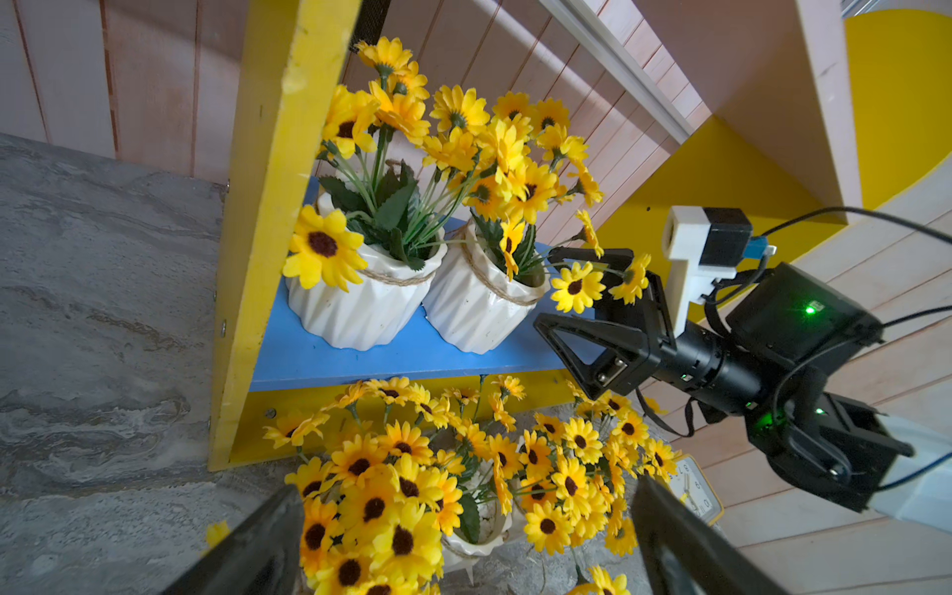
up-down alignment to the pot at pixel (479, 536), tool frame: 0.202 meters down.
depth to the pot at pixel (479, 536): 0.280 meters.
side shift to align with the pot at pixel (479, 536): 0.010 meters right.
